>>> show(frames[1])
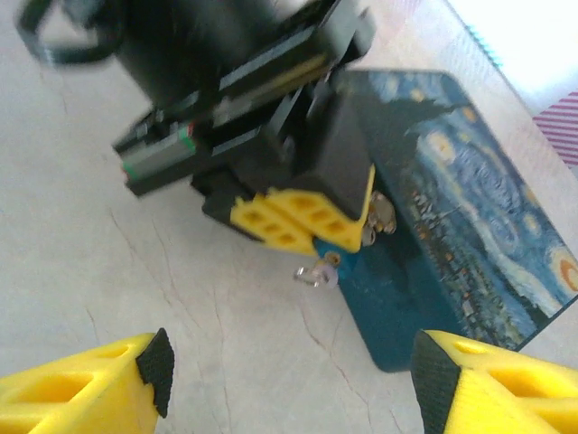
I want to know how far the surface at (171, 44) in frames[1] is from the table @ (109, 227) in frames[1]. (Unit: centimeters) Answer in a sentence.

That's roughly 12 centimeters.

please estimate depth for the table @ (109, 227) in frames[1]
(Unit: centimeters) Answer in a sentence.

It's 18 centimeters away.

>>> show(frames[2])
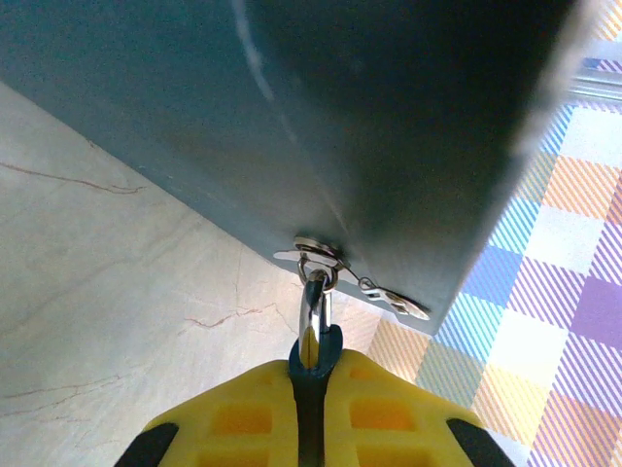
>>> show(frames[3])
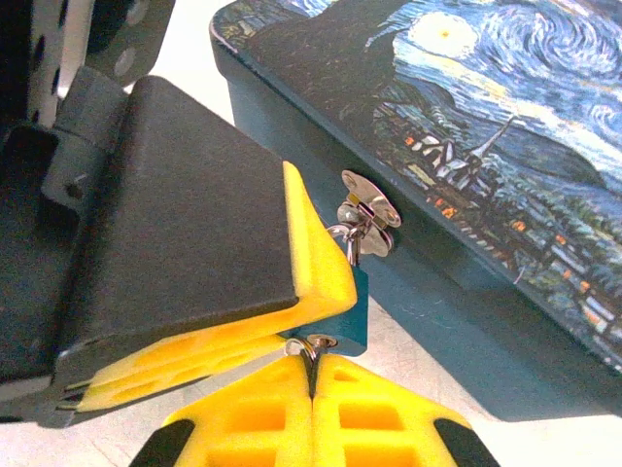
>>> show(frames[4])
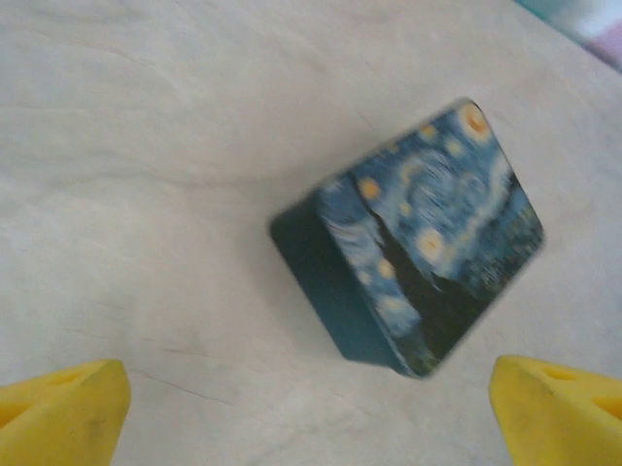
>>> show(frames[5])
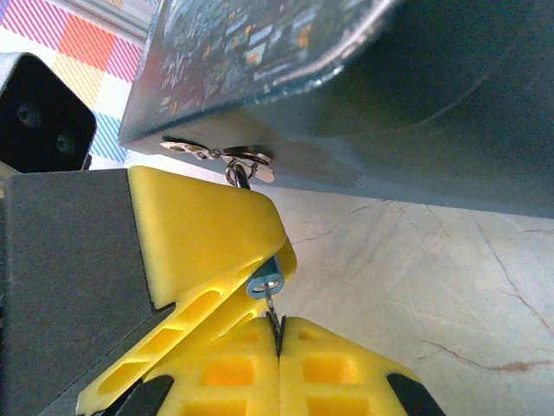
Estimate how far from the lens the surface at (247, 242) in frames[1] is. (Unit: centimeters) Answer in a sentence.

That's 22 centimeters.

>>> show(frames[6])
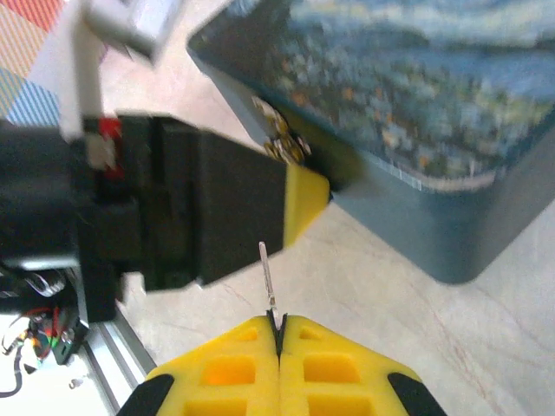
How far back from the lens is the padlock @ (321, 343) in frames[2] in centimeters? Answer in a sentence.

The camera is 9 centimeters from the padlock @ (321, 343) in frames[2].

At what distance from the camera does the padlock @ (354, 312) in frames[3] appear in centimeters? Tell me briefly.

Close to 10 centimeters.

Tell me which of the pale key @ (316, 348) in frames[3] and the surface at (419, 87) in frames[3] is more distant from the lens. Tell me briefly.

Farther: the surface at (419, 87) in frames[3]

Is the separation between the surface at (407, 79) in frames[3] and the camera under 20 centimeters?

Yes

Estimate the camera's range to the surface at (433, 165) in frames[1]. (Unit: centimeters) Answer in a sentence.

I'd estimate 20 centimeters.

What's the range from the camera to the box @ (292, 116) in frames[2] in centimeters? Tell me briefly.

Roughly 5 centimeters from the viewpoint.

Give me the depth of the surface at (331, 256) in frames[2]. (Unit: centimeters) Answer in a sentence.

The depth is 10 centimeters.

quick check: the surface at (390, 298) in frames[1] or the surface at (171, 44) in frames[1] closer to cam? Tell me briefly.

Looks like the surface at (171, 44) in frames[1].

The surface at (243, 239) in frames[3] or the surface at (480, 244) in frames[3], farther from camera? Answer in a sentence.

The more distant is the surface at (480, 244) in frames[3].

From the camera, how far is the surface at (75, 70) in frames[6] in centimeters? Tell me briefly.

11 centimeters, roughly.

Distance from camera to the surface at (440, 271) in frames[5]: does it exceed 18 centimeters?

No

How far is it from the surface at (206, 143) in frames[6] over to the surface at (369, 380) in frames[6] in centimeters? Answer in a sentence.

I get 8 centimeters.

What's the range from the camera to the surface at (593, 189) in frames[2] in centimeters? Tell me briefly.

Looks like 59 centimeters.

